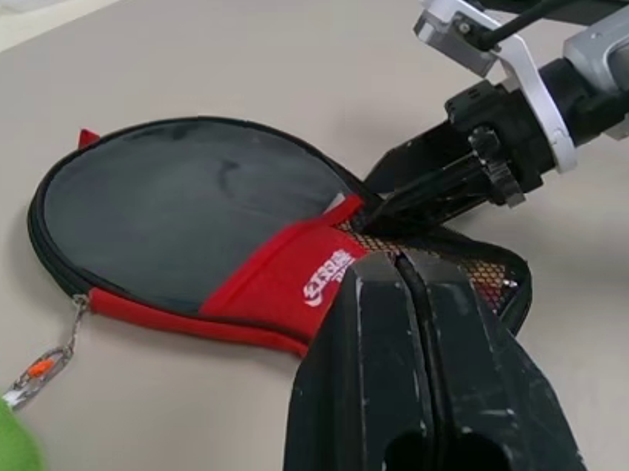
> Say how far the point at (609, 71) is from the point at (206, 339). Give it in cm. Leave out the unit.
23.9
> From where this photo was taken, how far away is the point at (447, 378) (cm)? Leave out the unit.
6.4
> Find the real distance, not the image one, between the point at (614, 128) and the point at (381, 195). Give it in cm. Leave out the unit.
13.2
